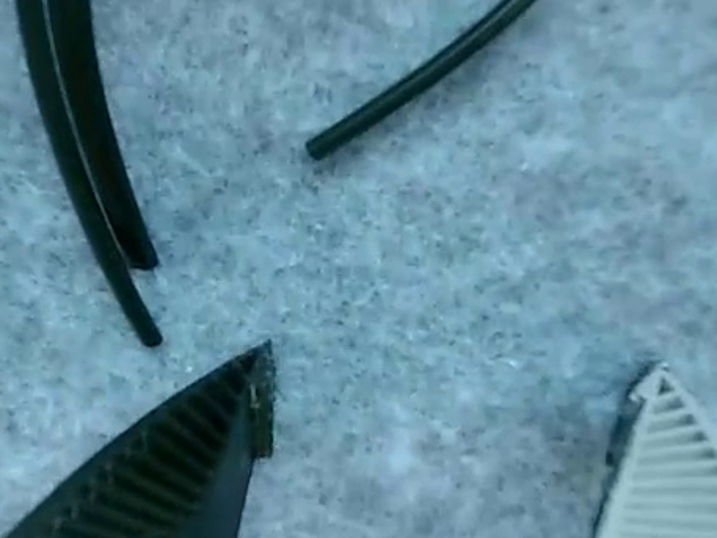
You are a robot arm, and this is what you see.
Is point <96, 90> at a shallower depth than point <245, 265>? yes
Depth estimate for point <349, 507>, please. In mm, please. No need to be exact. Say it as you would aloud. one hundred twenty-four millimetres
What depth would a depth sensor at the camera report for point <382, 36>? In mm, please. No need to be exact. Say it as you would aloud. one hundred seven millimetres
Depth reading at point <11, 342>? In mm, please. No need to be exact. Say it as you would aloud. one hundred twenty millimetres
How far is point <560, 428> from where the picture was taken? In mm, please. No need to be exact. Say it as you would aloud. one hundred nineteen millimetres
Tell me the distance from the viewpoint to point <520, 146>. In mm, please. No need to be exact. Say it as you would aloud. one hundred nine millimetres
